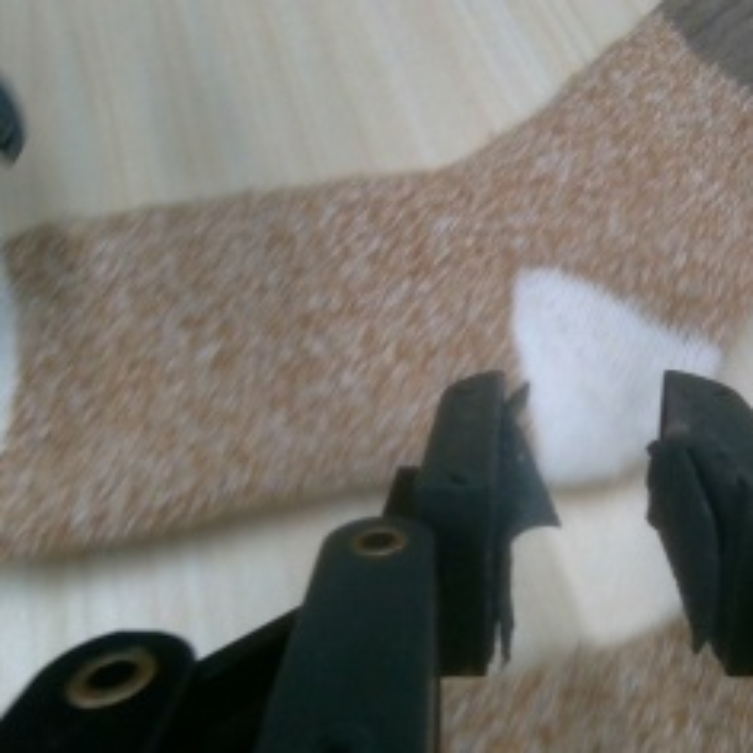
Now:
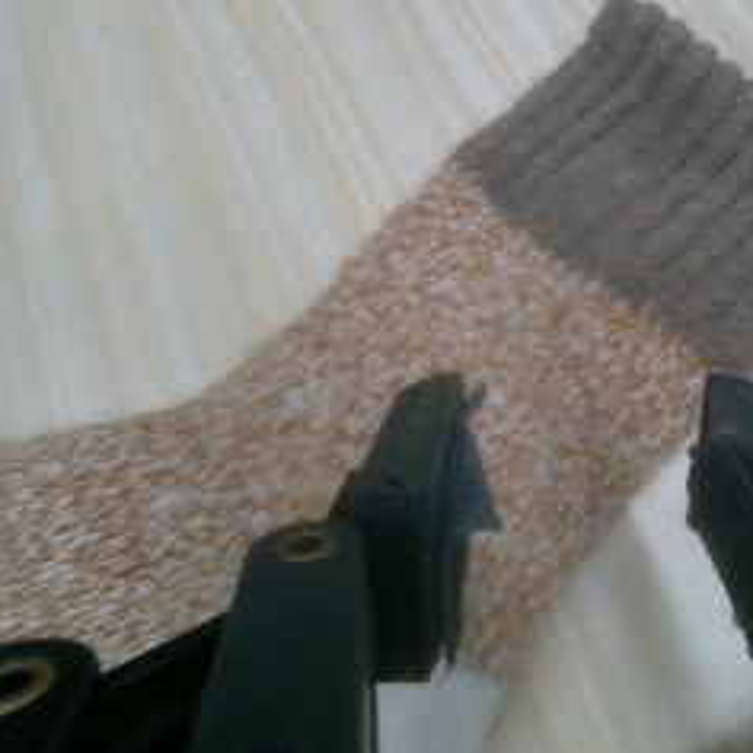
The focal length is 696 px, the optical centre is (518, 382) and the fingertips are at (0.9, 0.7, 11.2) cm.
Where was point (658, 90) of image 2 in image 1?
out of view
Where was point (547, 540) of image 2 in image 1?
[747, 265]
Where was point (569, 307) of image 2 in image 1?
[752, 120]
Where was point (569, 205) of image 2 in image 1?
[751, 48]
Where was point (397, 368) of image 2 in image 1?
[621, 149]
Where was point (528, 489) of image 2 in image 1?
[727, 237]
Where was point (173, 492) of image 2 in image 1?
[450, 219]
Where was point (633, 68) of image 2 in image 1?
out of view
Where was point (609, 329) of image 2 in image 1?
out of view
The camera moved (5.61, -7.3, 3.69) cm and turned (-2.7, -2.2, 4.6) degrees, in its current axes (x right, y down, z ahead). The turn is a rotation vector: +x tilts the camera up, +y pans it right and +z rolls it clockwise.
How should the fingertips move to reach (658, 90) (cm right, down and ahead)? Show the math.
In image 1: out of view, so can't triangulate
Depth ≈ 16.7 cm
Right of the camera = (x - centre x) · depth / focal length = (658 - 518) · 16.7 / 696 = 3.4 cm
Down from the camera = (y - centre y) · depth / focal length = (90 - 382) · 16.7 / 696 = -7.0 cm
From the fingertips = (right, down, depth) - fingertips = (3.4, -7.0, 16.7) - (0.9, 0.7, 11.2) = (2.5, -7.7, 5.5) cm
Between the fingers? no
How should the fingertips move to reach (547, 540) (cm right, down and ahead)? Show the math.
In image 1: (747, 265)
Lens distortion: small
Without the rotation = (747, 265) rotated by (2.7, 2.2, -4.6) degrees = (768, 210)
Shift in y = 210 - 540 = -330 px
Pixels from centre = 210 - 382 = -172 px
Depth = (focal length · move down - pixels from centre · move ahead) / shift = (696 · (-7.3) - (-172) · 3.69) / (-330) = (-5080.8 - (-634.68)) / (-330) = -4446.12 / (-330) = 13.5 cm
Right of the camera = (x - centre x) · depth / focal length = (547 - 518) · 13.5 / 696 = 0.6 cm
Down from the camera = (y - centre y) · depth / focal length = (540 - 382) · 13.5 / 696 = 3.1 cm
From the fingertips = (right, down, depth) - fingertips = (0.6, 3.1, 13.5) - (0.9, 0.7, 11.2) = (-0.3, 2.4, 2.3) cm
Between the fingers? no
